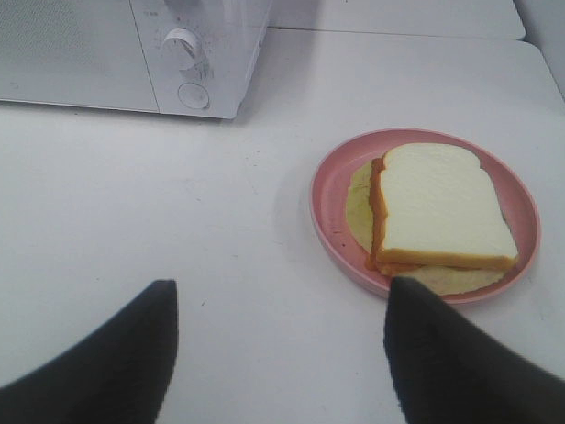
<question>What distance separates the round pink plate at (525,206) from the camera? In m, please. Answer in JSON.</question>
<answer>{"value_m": 0.437}</answer>
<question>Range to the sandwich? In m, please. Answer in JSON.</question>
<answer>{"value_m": 0.392}</answer>
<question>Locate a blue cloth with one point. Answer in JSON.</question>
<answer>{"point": null}</answer>
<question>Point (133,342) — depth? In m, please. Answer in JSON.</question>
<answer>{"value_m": 0.088}</answer>
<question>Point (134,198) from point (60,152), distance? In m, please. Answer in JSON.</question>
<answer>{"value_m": 0.123}</answer>
